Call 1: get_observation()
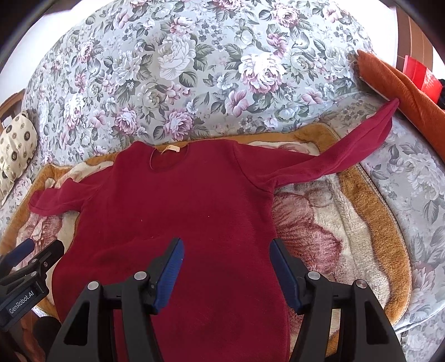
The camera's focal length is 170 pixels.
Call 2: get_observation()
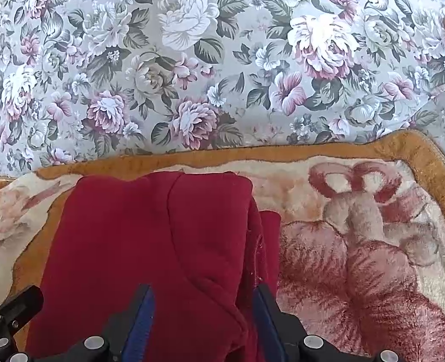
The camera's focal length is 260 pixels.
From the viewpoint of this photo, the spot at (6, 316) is 9 centimetres away.
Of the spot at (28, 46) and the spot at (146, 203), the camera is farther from the spot at (28, 46).
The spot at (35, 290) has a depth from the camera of 12 centimetres.
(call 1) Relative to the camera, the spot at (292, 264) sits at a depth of 8 centimetres.
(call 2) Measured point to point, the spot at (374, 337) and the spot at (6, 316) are 25 centimetres apart.
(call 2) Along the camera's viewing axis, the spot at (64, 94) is 41 centimetres out.
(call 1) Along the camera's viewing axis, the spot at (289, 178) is 23 centimetres out.
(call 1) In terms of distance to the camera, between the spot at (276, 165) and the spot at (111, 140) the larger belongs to the spot at (111, 140).
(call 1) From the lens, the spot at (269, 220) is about 22 centimetres away.
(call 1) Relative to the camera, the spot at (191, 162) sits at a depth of 34 centimetres.
